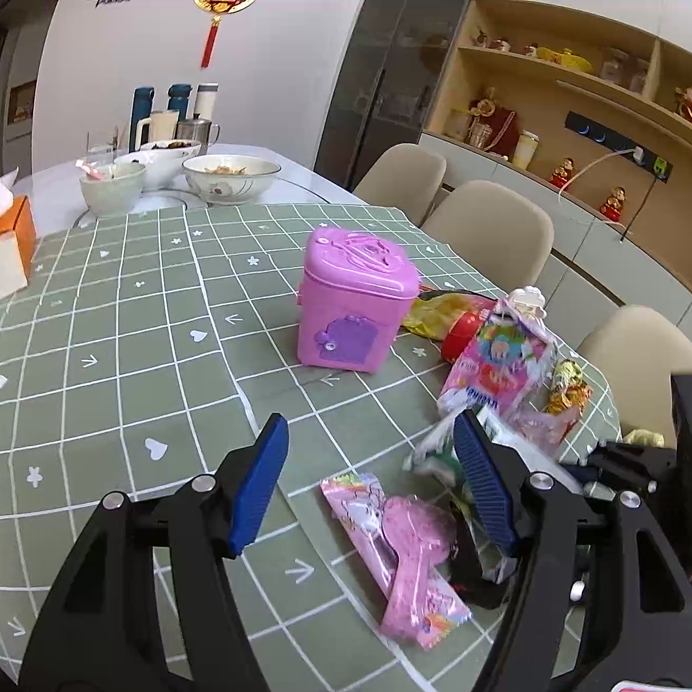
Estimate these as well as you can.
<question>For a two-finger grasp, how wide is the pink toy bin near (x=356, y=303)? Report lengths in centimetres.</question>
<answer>Close to 7.7 cm.</answer>
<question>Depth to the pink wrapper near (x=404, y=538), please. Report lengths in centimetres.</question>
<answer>Looks like 16.2 cm.</answer>
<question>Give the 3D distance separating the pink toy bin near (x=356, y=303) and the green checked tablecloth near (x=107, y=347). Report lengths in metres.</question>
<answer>Roughly 0.206 m in a straight line.</answer>
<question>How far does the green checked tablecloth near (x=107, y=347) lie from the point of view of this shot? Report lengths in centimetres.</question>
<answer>About 20.0 cm.</answer>
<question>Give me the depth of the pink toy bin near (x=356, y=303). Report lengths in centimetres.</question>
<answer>Roughly 21.4 cm.</answer>
